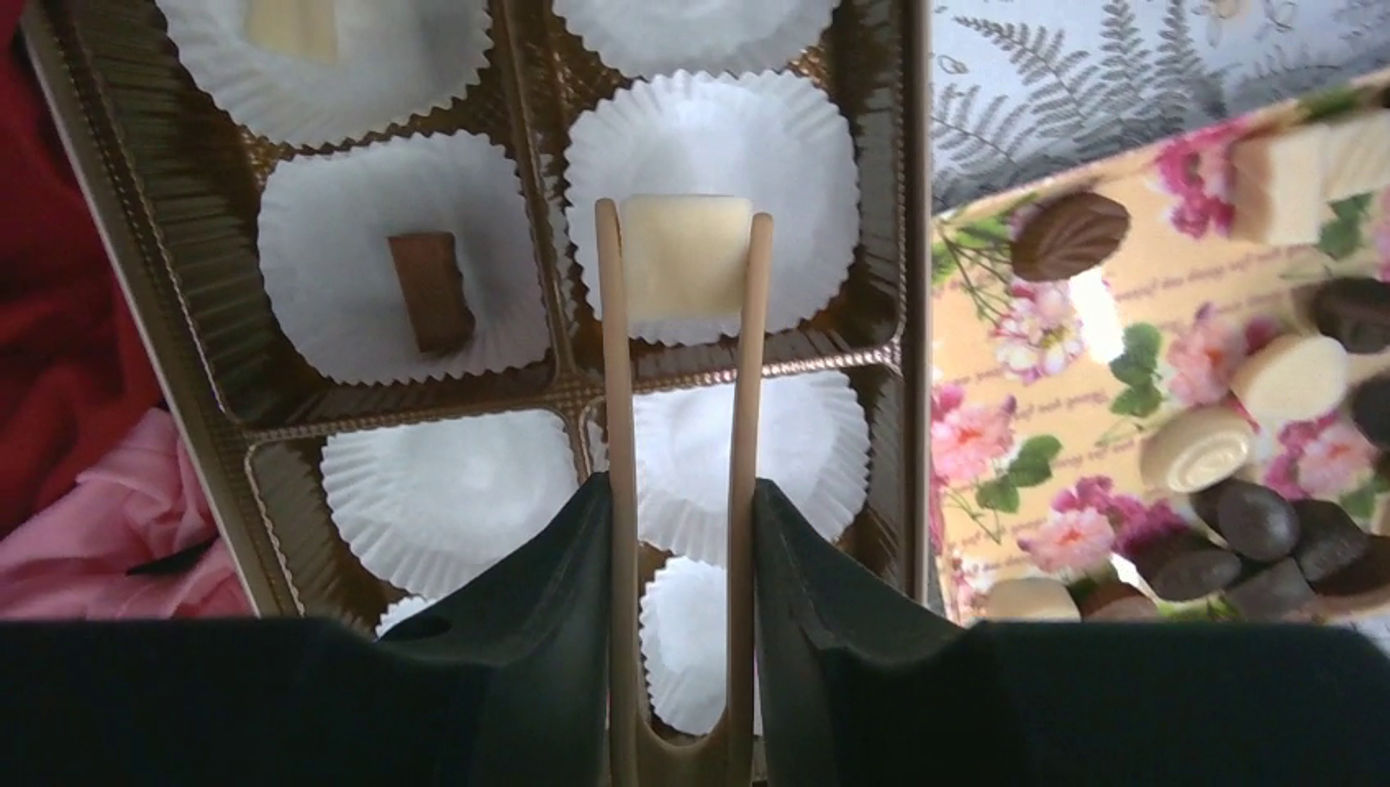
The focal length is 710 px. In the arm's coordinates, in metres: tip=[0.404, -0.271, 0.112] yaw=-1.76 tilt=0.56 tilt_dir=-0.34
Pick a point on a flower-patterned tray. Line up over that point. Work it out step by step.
Flower-patterned tray: at (1079, 359)
Where the gripper would land: (664, 364)
Gap right in the image ≈ 0.150 m
Gap up in the image ≈ 0.000 m
Image right, in the arm's axes = (cos(yaw), sin(yaw)) = (cos(-1.76), sin(-1.76)) = (-0.188, -0.982)
Image up, in the arm's axes = (-sin(yaw), cos(yaw)) = (0.982, -0.188)
Move = gap right × image right + gap up × image up = 0.150 × (-0.188, -0.982) + 0.000 × (0.982, -0.188) = (-0.028, -0.147) m
New position = tip + move = (0.404, -0.271) + (-0.028, -0.147) = (0.376, -0.418) m
Length of the move = √((-0.028)² + (-0.147)²) = 0.150 m
Lined up before moving (within 0.02 m)? 0.150 ≥ 0.02, so no
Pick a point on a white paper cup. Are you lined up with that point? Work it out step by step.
White paper cup: at (697, 131)
Where the gripper would land: (664, 364)
Gap right in the image ≈ 0.009 m
Gap up in the image ≈ 0.074 m
Image right, in the arm's axes = (cos(yaw), sin(yaw)) = (cos(-1.76), sin(-1.76)) = (-0.188, -0.982)
Image up, in the arm's axes = (-sin(yaw), cos(yaw)) = (0.982, -0.188)
Move = gap right × image right + gap up × image up = 0.009 × (-0.188, -0.982) + 0.074 × (0.982, -0.188) = (0.071, -0.023) m
New position = tip + move = (0.404, -0.271) + (0.071, -0.023) = (0.475, -0.294) m
Length of the move = √(0.071² + (-0.023)²) = 0.075 m
Lined up (within 0.02 m)? 0.075 ≥ 0.02, so no
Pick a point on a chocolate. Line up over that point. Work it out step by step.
Chocolate: at (1074, 233)
Where the gripper would land: (664, 364)
Gap right in the image ≈ 0.131 m
Gap up in the image ≈ 0.045 m
Image right, in the arm's axes = (cos(yaw), sin(yaw)) = (cos(-1.76), sin(-1.76)) = (-0.188, -0.982)
Image up, in the arm's axes = (-sin(yaw), cos(yaw)) = (0.982, -0.188)
Move = gap right × image right + gap up × image up = 0.131 × (-0.188, -0.982) + 0.045 × (0.982, -0.188) = (0.020, -0.137) m
New position = tip + move = (0.404, -0.271) + (0.020, -0.137) = (0.424, -0.408) m
Length of the move = √(0.020² + (-0.137)²) = 0.138 m
Lined up before moving (within 0.02 m)? 0.138 ≥ 0.02, so no
